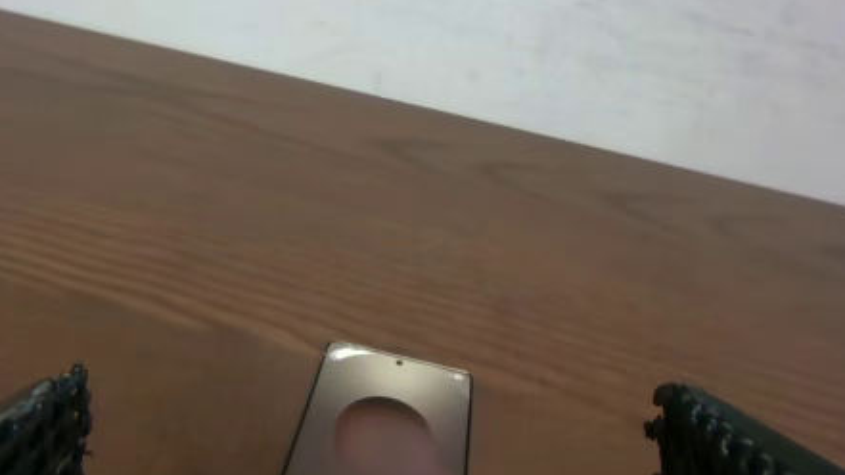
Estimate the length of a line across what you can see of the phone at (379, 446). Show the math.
Physical span ≈ 8.0 cm
Edge pixels: (294, 441), (466, 452)
Span in pixels = √((466 − 294)² + (452 − 441)²) = 172 px
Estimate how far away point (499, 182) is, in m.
0.518
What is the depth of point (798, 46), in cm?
54.9
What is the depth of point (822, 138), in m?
0.589
